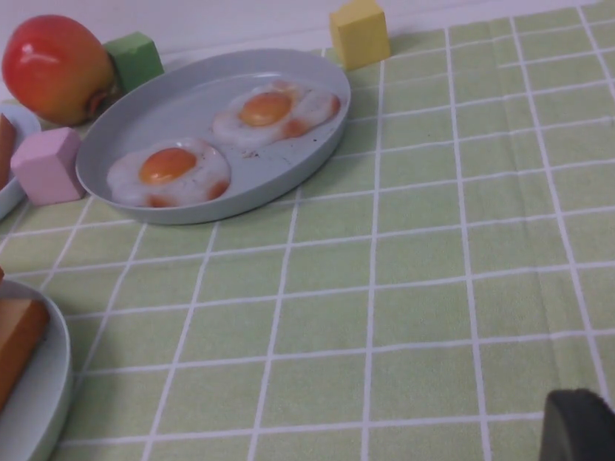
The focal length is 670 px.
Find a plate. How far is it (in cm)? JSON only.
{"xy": [166, 111], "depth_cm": 50.0}
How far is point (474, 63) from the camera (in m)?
0.469
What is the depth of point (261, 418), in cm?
29.1
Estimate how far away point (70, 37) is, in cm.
47.9
